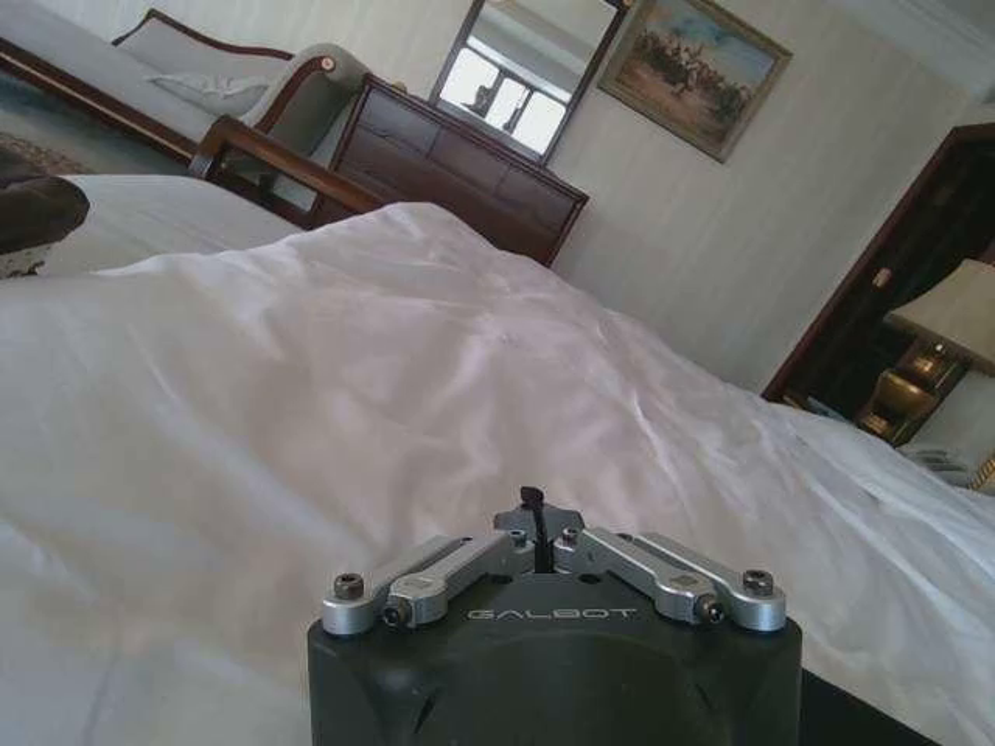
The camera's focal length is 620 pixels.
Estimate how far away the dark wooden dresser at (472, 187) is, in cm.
285.0
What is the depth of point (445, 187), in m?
2.869
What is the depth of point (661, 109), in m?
3.210
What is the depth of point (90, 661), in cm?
15.7
